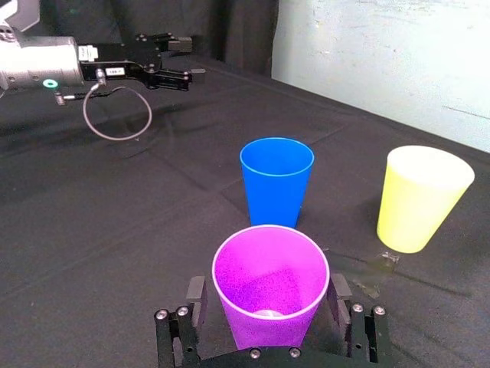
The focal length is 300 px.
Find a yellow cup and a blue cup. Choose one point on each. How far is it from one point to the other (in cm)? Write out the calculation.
Yellow cup: pixel (421, 199), depth ≈ 23.3 cm
Blue cup: pixel (276, 180), depth ≈ 23.7 cm
Gap across the image ≈ 11.4 cm
Depth gap = 23.7 − 23.3 = 0.4 cm
Distance = √(gap across the image² + depth gap²) = √(11.4² + 0.4²) = 11.4 cm
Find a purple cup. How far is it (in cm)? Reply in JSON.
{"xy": [269, 284], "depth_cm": 21.8}
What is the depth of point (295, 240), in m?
0.19
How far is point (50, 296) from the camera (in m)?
0.25
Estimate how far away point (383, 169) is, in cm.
38.7
